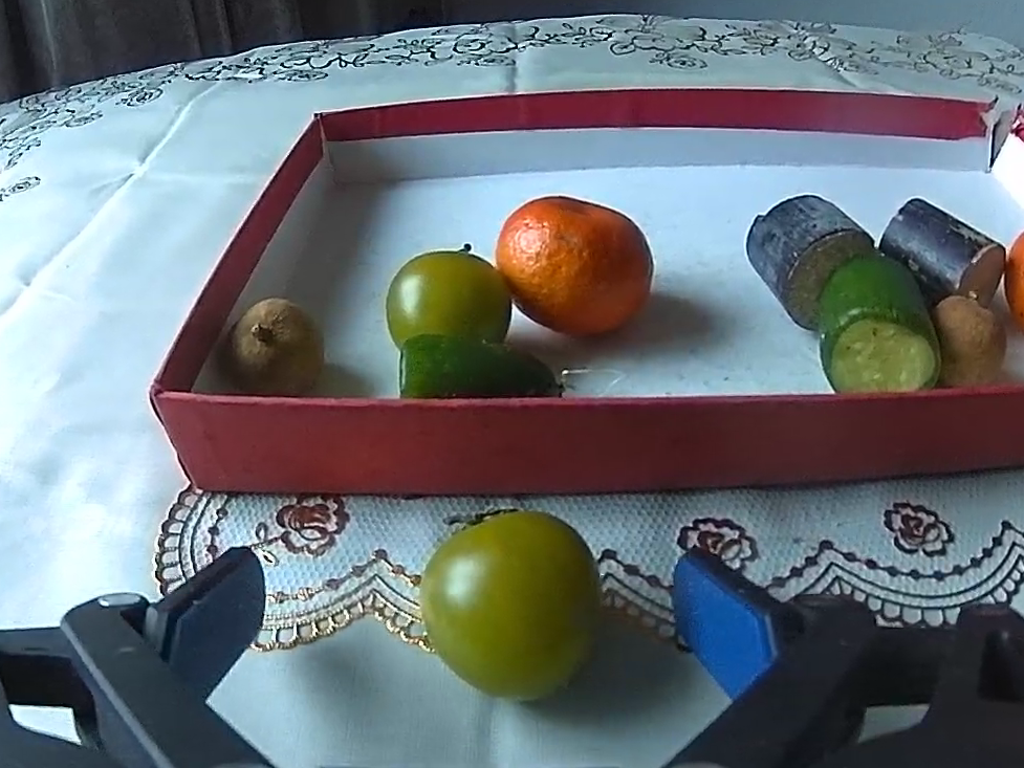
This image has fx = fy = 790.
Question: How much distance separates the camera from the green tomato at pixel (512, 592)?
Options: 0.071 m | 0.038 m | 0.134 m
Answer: 0.134 m

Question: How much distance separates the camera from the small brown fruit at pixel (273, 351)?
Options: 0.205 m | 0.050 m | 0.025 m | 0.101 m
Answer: 0.205 m

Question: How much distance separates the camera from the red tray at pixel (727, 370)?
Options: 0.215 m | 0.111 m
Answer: 0.215 m

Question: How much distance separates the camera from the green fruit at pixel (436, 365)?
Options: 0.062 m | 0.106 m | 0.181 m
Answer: 0.181 m

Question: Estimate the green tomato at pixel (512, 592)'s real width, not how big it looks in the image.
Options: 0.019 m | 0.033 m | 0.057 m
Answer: 0.033 m

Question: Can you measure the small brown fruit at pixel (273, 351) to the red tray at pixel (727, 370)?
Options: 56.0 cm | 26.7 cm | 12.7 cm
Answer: 12.7 cm

